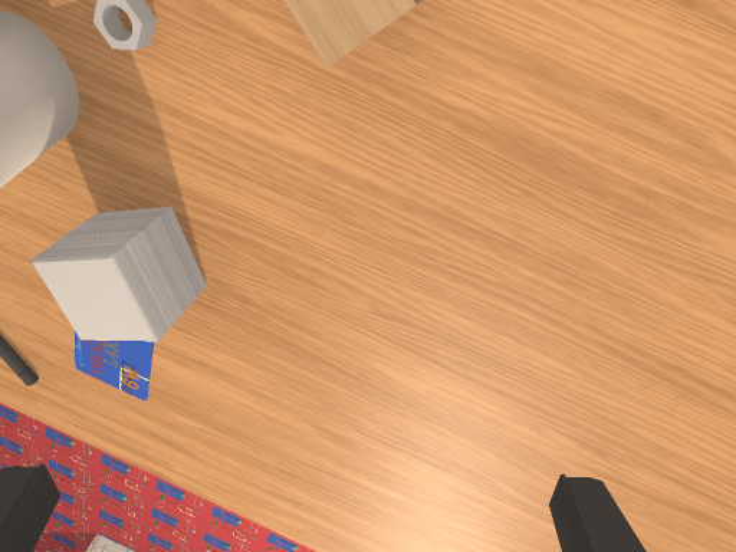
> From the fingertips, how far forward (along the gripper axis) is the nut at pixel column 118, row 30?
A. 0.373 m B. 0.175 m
B
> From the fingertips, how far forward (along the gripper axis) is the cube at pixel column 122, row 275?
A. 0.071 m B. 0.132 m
B
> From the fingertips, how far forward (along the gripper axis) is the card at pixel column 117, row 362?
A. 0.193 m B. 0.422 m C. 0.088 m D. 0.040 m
A
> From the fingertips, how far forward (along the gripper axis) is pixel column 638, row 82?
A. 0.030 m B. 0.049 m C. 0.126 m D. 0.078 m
C
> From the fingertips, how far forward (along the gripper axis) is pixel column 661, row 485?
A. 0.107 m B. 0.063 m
A
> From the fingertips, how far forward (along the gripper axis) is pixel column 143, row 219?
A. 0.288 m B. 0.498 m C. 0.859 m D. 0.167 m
D
